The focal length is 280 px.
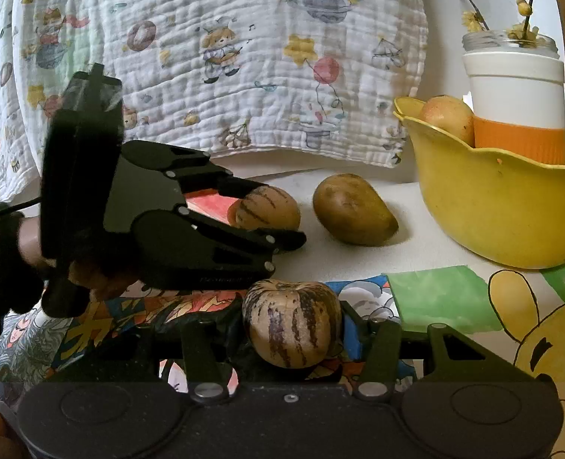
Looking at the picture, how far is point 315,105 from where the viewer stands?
9.40 inches

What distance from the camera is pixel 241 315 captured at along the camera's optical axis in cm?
11.9

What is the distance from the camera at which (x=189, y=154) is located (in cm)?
21.9

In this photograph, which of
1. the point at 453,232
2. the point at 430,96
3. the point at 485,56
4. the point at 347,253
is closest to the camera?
the point at 485,56

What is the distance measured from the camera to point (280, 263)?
22.2 centimetres

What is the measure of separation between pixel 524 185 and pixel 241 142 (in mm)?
241

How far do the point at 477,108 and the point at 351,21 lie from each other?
5.14 inches

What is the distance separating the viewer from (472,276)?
0.540 feet

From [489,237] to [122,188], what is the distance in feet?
0.767

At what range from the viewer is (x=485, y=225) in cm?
14.5

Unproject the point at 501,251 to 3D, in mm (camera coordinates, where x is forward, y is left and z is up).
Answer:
(147, -149, -13)

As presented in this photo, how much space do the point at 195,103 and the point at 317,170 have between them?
0.148m

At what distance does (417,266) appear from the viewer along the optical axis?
187 mm

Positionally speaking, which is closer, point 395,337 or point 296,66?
point 395,337

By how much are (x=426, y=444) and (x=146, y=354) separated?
2.87 inches

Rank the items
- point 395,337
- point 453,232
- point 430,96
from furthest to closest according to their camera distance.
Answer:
1. point 430,96
2. point 453,232
3. point 395,337

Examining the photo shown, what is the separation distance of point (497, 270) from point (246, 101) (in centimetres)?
26.1

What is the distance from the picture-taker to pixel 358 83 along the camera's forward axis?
223 mm

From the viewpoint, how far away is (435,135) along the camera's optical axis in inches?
5.49

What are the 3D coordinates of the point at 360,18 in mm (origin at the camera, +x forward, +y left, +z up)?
(187, -65, 187)

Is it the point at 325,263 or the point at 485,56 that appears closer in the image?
the point at 485,56

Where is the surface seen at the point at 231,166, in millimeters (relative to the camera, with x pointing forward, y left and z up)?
(298, 56, 69)
